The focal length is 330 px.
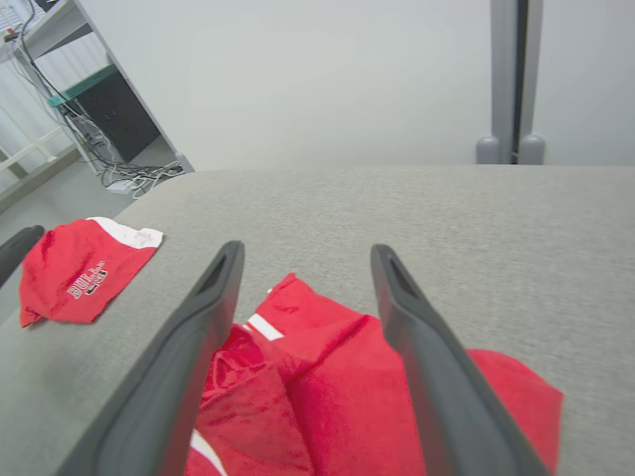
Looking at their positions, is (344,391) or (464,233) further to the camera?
(464,233)

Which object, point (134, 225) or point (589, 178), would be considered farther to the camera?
point (134, 225)

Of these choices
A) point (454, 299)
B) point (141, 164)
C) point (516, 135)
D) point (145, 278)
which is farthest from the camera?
point (141, 164)

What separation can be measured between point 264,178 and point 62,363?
0.347 metres

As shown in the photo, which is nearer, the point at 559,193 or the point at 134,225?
the point at 559,193

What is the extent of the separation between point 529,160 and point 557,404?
1.762 feet

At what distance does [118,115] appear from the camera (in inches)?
78.79

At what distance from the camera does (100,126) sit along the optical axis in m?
1.885

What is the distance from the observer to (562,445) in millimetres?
161

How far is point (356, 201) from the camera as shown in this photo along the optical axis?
368mm

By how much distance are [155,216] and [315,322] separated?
403 millimetres

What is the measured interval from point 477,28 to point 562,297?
0.453 meters

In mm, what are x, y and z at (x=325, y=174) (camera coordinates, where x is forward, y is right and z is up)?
(461, 11, 92)

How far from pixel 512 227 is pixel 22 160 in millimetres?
3476

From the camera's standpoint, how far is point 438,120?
1.987ft

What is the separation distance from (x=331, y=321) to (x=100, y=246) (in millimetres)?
436

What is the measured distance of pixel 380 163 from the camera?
737 mm

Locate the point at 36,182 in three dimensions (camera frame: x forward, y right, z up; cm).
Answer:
(251.7, -230.8, 45.8)

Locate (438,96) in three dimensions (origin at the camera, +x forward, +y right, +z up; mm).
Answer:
(575, 217, 255)

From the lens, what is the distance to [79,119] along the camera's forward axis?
1863 mm

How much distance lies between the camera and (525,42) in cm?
47.1

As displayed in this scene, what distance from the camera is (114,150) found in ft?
6.474

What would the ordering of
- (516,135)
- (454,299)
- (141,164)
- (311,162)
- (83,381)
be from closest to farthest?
(454,299) → (83,381) → (516,135) → (311,162) → (141,164)
